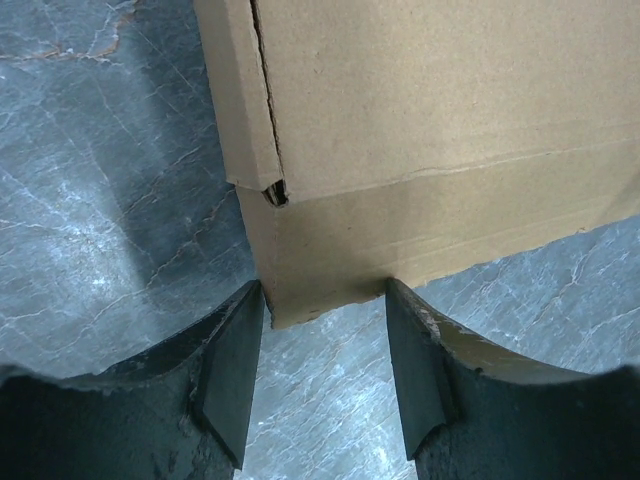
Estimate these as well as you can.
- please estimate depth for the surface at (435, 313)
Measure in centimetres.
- 10.7 centimetres
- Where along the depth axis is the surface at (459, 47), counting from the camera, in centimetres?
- 10.9 centimetres
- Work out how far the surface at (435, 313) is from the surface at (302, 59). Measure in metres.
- 0.074 metres
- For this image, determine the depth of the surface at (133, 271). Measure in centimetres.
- 14.0 centimetres
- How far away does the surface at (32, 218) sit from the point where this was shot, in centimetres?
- 12.6 centimetres
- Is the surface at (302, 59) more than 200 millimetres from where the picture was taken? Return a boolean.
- False
